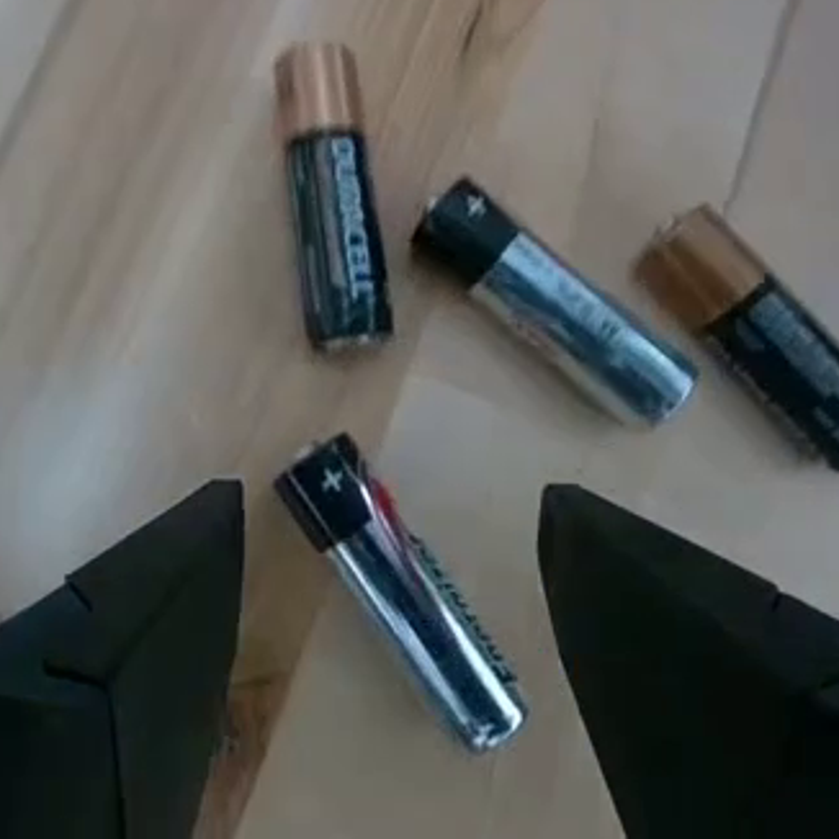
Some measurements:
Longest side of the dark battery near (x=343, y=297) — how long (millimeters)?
51 mm end to end.
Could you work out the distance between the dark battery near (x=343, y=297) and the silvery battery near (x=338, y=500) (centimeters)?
I get 3.1 cm.
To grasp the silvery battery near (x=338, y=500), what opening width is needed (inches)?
Looks like 0.5 in.
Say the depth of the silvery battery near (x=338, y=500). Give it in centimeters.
The camera is 12.4 cm from the silvery battery near (x=338, y=500).
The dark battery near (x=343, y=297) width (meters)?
0.013 m or so.
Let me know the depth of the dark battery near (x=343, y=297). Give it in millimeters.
129 mm or so.
